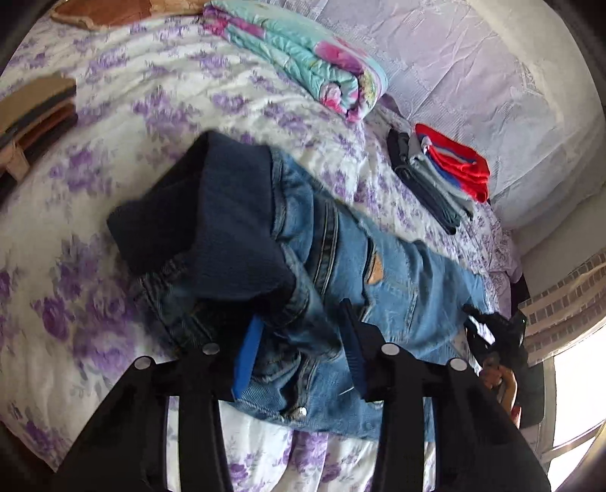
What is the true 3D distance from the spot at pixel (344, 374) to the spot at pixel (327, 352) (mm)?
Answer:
32 mm
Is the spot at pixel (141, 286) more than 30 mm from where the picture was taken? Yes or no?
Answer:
Yes
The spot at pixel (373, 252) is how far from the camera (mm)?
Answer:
155 mm
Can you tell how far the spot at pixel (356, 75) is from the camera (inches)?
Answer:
12.8 in
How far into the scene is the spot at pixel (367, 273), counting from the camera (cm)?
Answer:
14.6 cm
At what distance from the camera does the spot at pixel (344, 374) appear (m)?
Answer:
0.127 m
